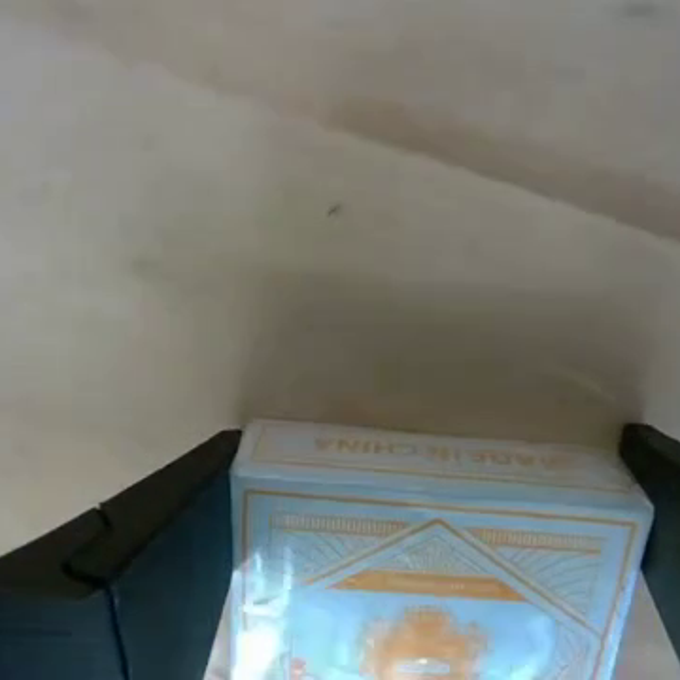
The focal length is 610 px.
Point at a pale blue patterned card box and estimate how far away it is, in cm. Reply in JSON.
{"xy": [439, 550], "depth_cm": 8.7}
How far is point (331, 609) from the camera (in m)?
0.089
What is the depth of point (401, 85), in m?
0.085
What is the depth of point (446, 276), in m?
0.093
